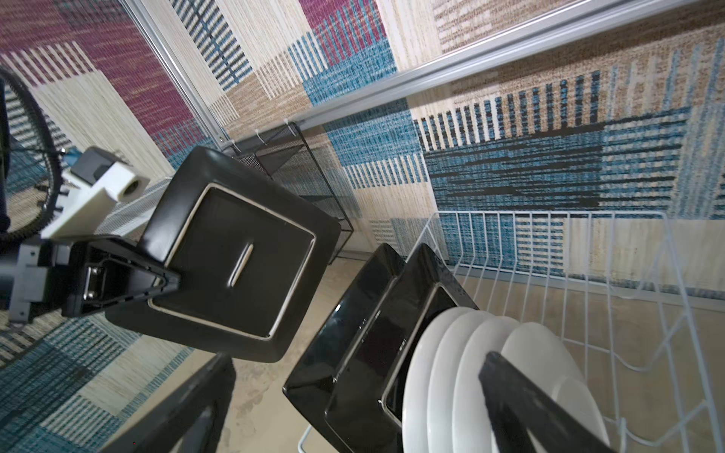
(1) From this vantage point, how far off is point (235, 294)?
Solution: Close to 30.9cm.
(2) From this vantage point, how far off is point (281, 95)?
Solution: Close to 58.8cm.
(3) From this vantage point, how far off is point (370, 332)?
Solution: Close to 25.8cm.
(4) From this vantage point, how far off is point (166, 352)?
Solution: Close to 74.2cm.
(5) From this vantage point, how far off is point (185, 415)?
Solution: Close to 7.0cm.
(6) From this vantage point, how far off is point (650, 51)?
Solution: Close to 27.5cm.
